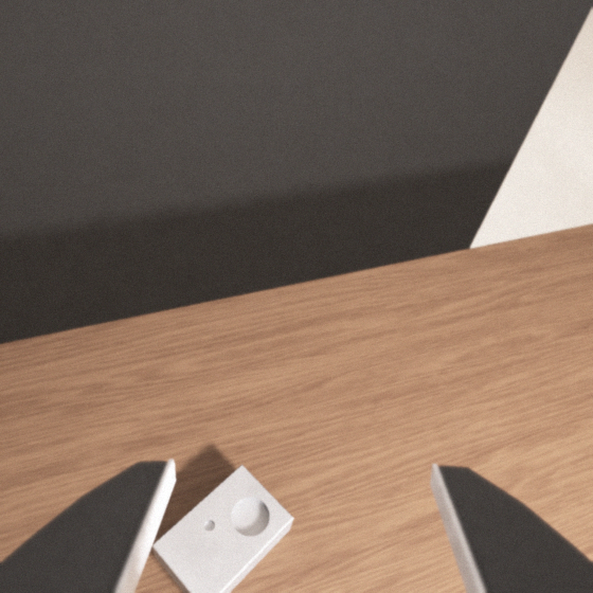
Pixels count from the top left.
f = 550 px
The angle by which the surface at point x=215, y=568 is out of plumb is 90°.
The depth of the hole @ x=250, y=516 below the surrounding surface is 6 mm.
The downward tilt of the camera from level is 50°.
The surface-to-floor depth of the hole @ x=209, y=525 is 3 mm.
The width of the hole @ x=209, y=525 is 6 mm.
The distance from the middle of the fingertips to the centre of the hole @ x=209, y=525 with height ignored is 53 mm.
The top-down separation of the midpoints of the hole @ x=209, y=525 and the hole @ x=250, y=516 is 21 mm.
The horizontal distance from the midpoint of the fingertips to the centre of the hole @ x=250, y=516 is 52 mm.
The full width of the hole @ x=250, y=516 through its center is 20 mm.
